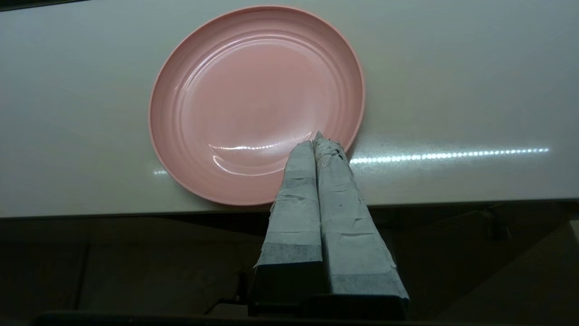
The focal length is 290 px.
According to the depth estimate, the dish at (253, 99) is two hundred eighty-one millimetres from the camera.
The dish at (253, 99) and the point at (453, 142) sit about one hundred eighty-three millimetres from each other.
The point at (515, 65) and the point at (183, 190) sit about three hundred nineteen millimetres from each other.
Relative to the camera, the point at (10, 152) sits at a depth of three hundred five millimetres.
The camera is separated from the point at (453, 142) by two hundred forty-three millimetres.
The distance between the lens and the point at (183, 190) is two hundred sixty-four millimetres.
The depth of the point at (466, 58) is two hundred sixty-three millimetres.
